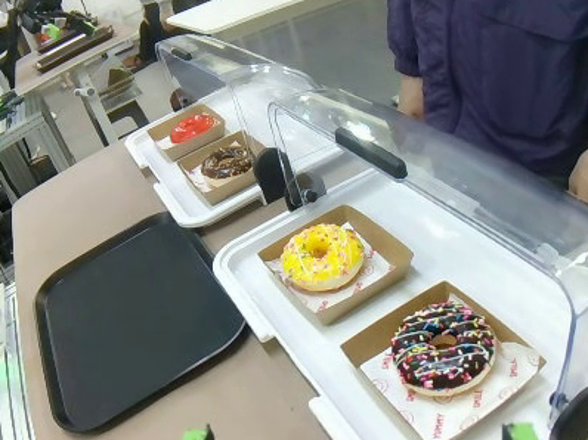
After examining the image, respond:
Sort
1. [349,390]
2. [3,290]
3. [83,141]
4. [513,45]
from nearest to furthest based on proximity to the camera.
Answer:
[349,390], [513,45], [3,290], [83,141]

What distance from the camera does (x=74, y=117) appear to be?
367.0cm

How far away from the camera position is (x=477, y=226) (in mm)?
351

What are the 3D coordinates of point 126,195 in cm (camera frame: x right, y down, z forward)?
(-30.1, -4.7, 92.9)

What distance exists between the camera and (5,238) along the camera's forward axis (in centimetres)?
228.6

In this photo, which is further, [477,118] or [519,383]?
[477,118]

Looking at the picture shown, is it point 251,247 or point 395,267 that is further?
point 251,247

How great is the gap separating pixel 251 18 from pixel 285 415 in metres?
1.655

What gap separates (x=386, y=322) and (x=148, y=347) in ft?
0.947

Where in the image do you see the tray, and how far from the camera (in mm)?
[138,319], 650 mm

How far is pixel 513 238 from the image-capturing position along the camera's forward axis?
0.324 m

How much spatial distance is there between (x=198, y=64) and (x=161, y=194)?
0.220 m

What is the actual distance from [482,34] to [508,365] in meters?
0.445

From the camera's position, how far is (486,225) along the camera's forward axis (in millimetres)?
341

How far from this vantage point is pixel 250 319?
55.5 centimetres

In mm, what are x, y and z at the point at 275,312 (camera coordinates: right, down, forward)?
(-21, 100, 576)

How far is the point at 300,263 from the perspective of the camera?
59.0 cm

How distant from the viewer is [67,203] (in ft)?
3.243
